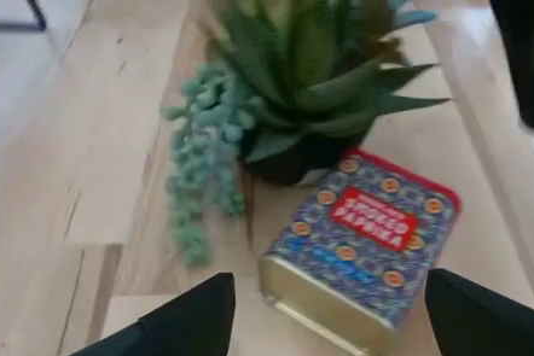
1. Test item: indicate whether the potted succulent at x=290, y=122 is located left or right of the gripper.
left
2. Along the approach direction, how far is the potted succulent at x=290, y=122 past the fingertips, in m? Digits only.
0.10
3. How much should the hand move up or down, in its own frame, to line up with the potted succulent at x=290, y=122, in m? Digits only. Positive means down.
-0.04
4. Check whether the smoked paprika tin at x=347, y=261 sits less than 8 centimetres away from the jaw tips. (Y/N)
Y.
